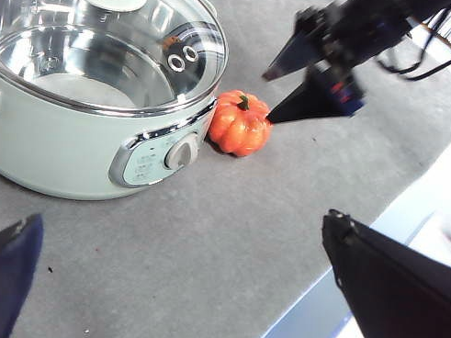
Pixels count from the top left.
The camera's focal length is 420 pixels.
(1) What is the forward (approach-axis) distance from the jaw tips to the lid in centimetres?
Solution: 38.3
(2) What is the forward (approach-axis) distance from the jaw tips to the orange pumpkin in centimetres?
Solution: 34.7
(3) From the wrist camera view, is the lid on the gripper's left side? True or false?
Solution: True.
(4) Estimate how far the orange pumpkin sits to the left or right of the gripper tips. (in centimetres) Positive means right.
Solution: 6.5
